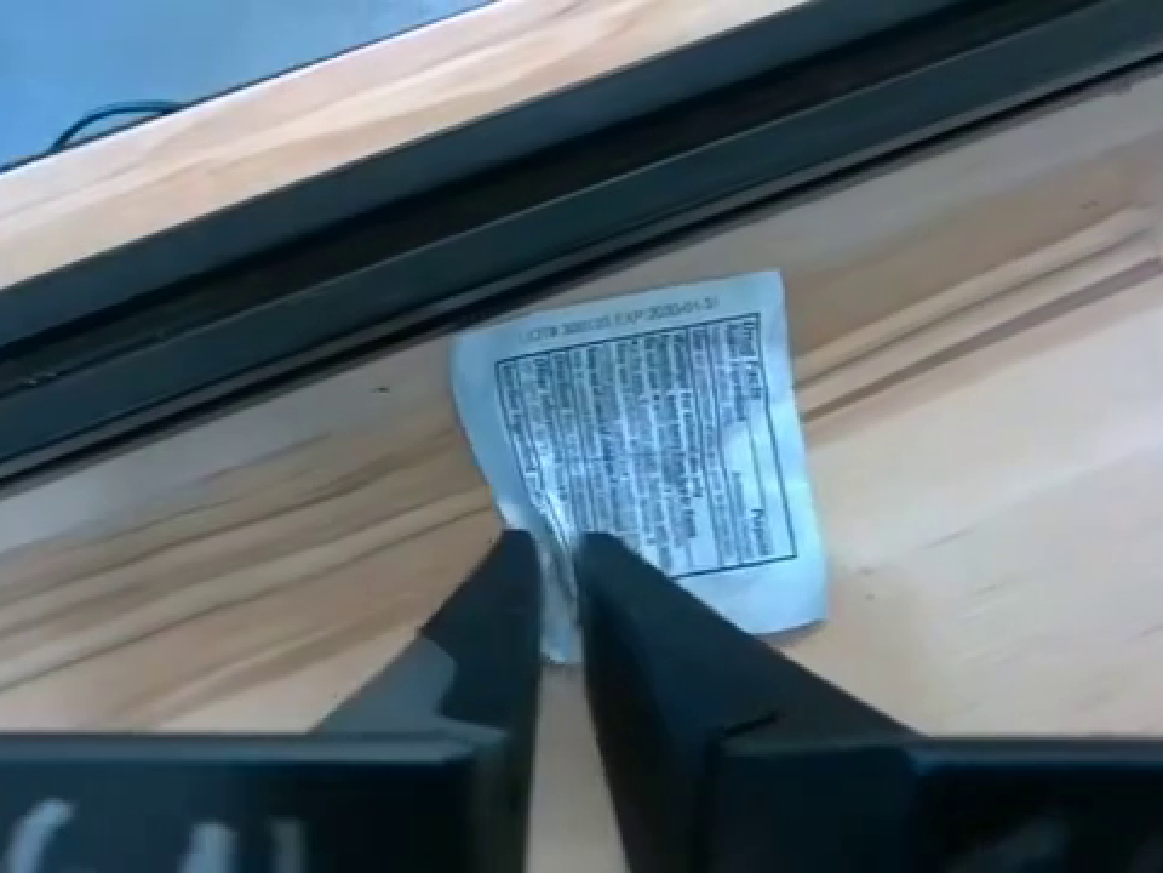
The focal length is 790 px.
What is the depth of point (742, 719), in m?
0.061
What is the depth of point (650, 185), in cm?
9.6
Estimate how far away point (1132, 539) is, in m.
0.099
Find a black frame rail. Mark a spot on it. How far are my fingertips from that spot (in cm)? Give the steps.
Where the fingertips would meet: pixel (569, 582), depth ≈ 11.0 cm
Black frame rail: pixel (451, 229), depth ≈ 9.5 cm
Ahead = object depth - fingertip depth = 9.5 - 11.0 = -1.5 cm
Right of the fingertips ≈ -1.6 cm
Down from the fingertips ≈ -4.5 cm
Distance = sqrt(ahead^2 + right^2 + down^2) = sqrt((-1.5)^2 + (-1.6)^2 + (-4.5)^2) = 5.0 cm
